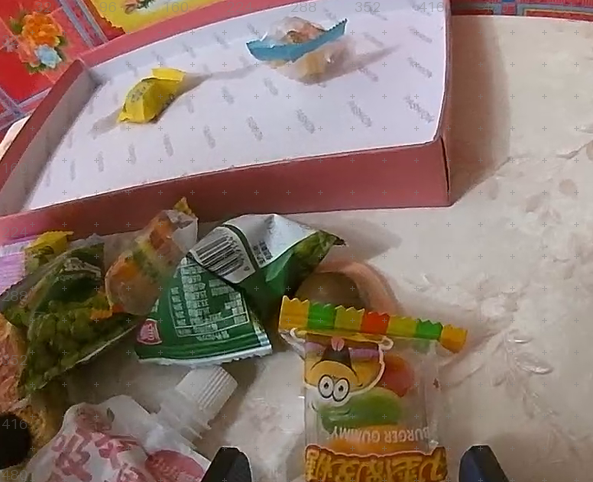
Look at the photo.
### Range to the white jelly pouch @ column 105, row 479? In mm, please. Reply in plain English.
It's 115 millimeters away.

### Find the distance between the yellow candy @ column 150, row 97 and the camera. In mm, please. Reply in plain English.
270 millimeters or so.

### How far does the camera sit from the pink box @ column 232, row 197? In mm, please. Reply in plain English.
Around 182 millimeters.

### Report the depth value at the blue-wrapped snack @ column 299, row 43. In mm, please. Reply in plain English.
Around 211 millimeters.

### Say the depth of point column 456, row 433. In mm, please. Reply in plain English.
It's about 117 millimeters away.

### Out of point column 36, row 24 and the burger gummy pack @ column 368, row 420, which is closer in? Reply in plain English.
The burger gummy pack @ column 368, row 420 is nearer the lens.

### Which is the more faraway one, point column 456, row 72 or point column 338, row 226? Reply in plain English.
The more distant is point column 456, row 72.

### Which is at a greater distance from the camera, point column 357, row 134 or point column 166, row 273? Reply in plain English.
Point column 357, row 134 is further.

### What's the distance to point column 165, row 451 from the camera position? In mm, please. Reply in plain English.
Close to 128 millimeters.

